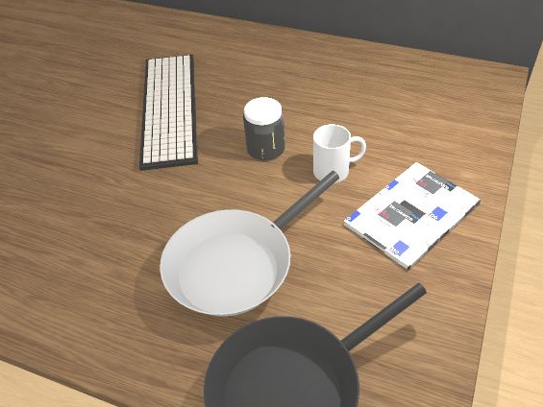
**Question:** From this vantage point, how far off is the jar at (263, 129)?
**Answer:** It's 3.9 feet away.

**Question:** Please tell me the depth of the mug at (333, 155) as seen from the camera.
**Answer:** Depth: 3.8 feet.

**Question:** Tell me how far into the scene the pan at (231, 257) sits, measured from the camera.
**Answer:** About 3.6 feet.

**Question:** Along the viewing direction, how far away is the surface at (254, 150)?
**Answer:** It's about 4.1 feet away.

